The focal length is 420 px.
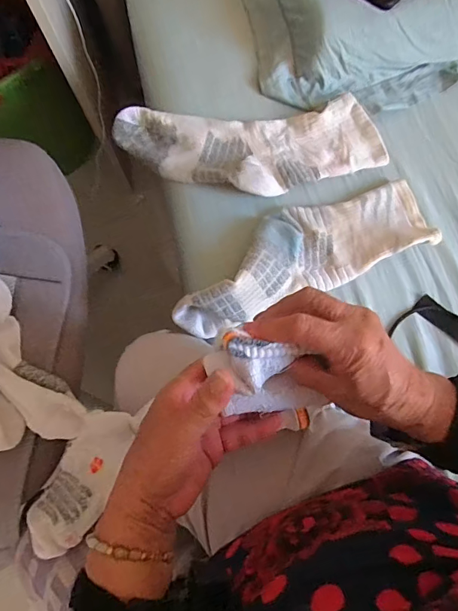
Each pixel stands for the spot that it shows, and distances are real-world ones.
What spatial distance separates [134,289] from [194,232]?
0.537m

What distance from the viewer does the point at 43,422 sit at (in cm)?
46.6

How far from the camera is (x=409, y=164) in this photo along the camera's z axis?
58.2cm

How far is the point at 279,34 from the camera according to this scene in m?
0.621

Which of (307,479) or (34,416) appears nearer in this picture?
(307,479)

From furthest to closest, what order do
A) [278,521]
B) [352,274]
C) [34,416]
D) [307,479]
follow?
[352,274] > [34,416] > [307,479] > [278,521]

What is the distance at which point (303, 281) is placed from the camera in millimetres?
508

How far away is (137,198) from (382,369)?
0.902 metres

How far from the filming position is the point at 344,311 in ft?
0.976

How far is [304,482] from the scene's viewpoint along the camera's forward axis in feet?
1.264

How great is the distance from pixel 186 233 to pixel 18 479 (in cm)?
34.6

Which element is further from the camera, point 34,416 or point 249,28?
point 249,28

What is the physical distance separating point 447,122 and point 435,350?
33.4 cm

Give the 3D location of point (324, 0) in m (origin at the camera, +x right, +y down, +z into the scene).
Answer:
(0.126, -0.400, 0.553)

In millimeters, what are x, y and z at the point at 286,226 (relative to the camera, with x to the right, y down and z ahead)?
(70, -96, 518)

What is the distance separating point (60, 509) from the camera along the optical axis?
1.457 feet

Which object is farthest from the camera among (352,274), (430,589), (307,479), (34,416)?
(352,274)

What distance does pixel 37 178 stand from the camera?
569mm

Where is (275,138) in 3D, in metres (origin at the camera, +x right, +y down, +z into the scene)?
(0.062, -0.223, 0.566)

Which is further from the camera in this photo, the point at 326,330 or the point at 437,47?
the point at 437,47

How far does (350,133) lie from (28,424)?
53.7 cm

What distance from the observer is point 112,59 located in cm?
93.7

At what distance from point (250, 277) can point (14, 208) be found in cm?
32.7
